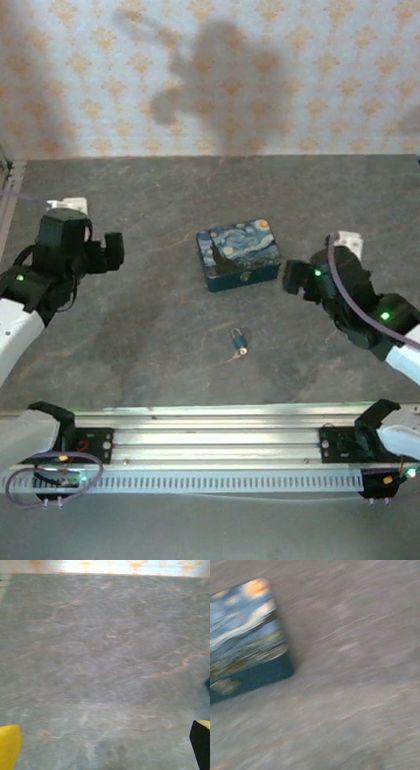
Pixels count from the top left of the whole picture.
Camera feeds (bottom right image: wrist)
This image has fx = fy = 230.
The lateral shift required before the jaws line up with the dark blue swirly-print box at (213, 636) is 12.6 centimeters left.
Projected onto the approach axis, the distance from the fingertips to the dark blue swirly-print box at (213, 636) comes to 18.9 centimeters.
